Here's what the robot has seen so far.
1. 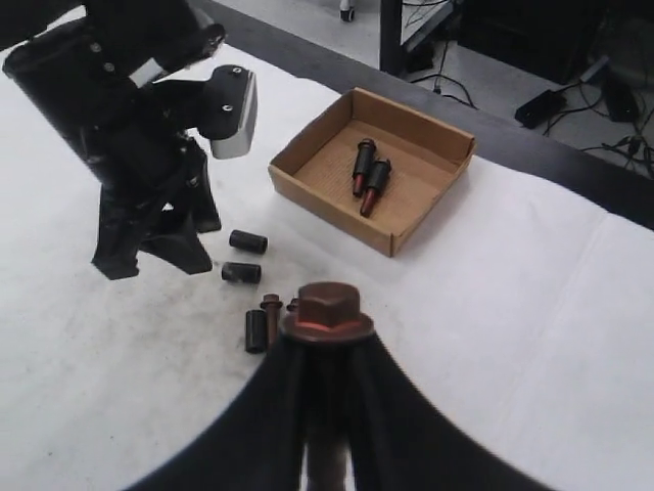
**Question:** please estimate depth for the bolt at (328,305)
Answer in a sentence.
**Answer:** The bolt at (328,305) sits about 0.105m away.

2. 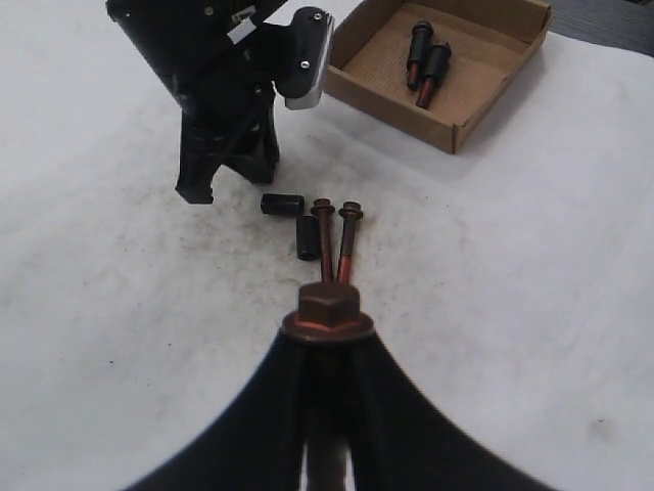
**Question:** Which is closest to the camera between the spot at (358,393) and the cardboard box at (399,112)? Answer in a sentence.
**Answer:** The spot at (358,393) is closer.

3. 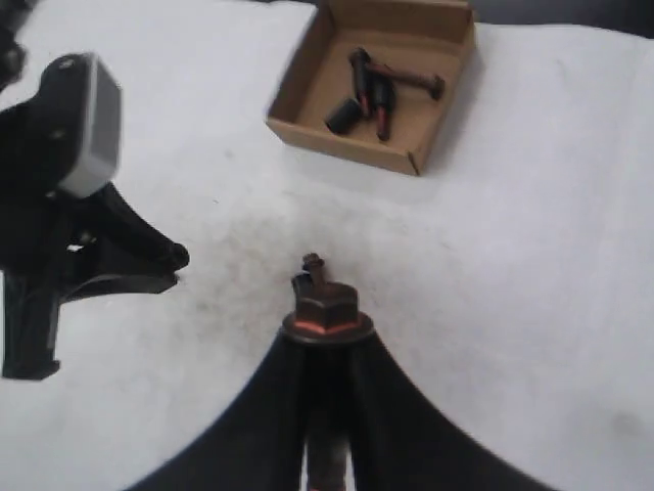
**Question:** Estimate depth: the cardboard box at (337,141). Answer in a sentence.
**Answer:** It's about 0.443m away.

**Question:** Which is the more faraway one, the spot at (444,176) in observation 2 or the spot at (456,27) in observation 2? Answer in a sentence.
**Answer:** The spot at (456,27) in observation 2 is farther.

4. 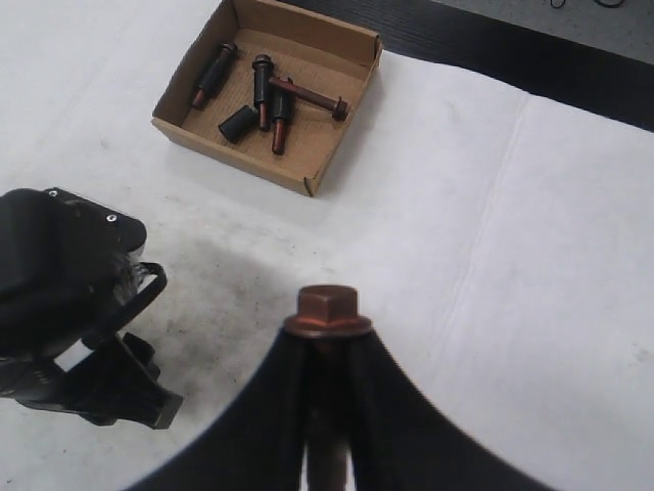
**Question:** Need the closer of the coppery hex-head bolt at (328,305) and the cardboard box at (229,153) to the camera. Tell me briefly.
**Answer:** The coppery hex-head bolt, I think.

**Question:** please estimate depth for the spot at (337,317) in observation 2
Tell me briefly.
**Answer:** Around 0.108m.

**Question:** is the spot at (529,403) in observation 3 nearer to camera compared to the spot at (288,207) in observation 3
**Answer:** Yes.

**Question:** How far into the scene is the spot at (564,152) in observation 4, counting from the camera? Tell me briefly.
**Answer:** Somewhere near 0.437m.

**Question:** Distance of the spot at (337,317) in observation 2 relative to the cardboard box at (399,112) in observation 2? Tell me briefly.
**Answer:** About 0.348m.

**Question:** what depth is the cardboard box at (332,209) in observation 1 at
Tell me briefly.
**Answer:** Somewhere near 0.482m.

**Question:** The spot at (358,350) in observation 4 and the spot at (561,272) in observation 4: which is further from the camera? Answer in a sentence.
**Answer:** The spot at (561,272) in observation 4 lies farther out.

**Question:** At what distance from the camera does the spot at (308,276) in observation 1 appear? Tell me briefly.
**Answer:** Maybe 0.476m.

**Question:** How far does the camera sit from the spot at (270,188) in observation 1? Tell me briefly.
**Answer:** About 0.543m from the camera.

